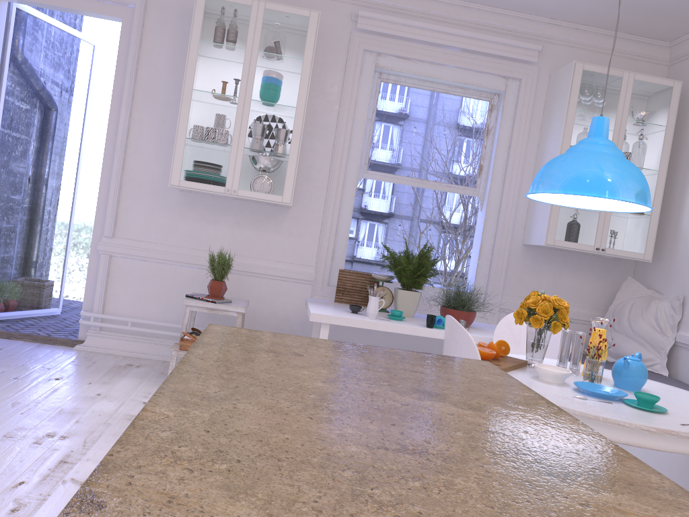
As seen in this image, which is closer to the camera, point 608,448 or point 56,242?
point 608,448

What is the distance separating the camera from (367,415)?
820 mm

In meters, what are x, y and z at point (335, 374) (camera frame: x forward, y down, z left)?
(1.03, 0.20, 0.02)

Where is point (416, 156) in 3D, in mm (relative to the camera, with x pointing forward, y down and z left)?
(4642, -793, -557)

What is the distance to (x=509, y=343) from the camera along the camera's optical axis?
11.1ft

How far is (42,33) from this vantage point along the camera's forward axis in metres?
4.67

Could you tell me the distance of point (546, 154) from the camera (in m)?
4.41

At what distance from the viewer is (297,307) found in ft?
14.6

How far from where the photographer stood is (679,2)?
3907 mm

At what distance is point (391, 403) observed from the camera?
90cm

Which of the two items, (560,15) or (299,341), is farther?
(560,15)

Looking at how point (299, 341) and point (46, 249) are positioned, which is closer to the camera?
point (299, 341)

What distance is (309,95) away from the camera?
4.39 meters

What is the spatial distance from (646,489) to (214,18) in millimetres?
3899

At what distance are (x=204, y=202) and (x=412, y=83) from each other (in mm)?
1825

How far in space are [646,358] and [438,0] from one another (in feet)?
9.70

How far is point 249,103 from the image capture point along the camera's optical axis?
13.0ft

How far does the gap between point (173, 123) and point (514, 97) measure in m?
2.57

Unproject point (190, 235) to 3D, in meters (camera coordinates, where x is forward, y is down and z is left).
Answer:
(4.35, -0.16, 1.12)

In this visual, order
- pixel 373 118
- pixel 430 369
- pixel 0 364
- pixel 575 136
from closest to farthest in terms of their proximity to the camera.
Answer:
pixel 430 369 < pixel 0 364 < pixel 575 136 < pixel 373 118

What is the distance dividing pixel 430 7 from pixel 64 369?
3.57 metres

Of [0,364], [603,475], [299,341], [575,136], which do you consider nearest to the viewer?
[603,475]

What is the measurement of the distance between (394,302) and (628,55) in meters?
2.70
